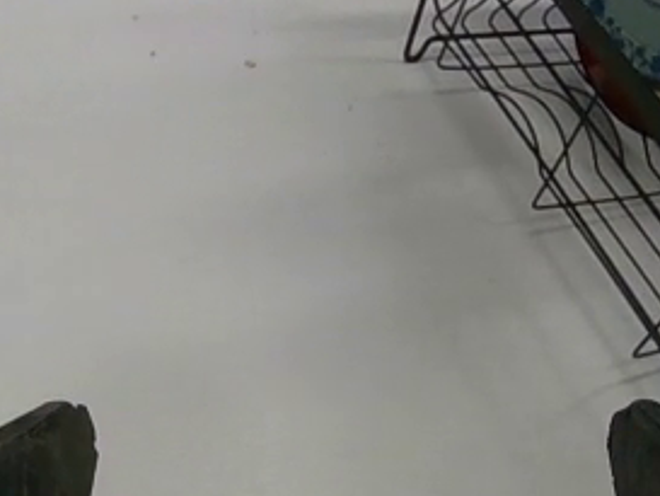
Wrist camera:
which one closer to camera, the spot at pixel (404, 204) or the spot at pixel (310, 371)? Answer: the spot at pixel (310, 371)
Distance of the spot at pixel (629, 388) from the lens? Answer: 55.0 cm
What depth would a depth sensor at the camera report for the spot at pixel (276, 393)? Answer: 48.3 cm
